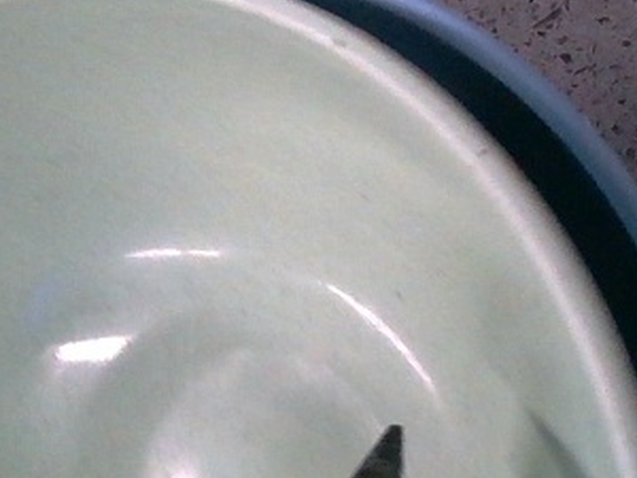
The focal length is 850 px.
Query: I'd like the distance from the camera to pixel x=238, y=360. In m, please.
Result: 0.141 metres
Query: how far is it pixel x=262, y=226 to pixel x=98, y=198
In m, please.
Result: 0.026 metres
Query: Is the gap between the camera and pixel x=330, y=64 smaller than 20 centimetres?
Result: yep
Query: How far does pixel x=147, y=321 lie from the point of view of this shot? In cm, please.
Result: 14.5 centimetres
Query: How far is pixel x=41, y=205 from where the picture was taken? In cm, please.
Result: 13.5 centimetres
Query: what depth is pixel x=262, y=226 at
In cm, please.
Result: 13.0 centimetres
